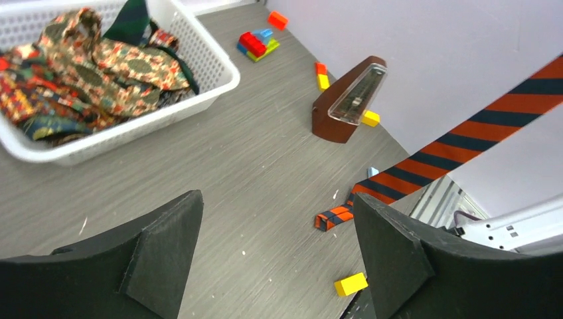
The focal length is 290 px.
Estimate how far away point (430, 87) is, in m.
0.69
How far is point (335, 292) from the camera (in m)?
0.51
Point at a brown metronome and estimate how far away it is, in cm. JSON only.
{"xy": [340, 104], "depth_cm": 61.0}
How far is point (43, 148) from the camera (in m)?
0.40
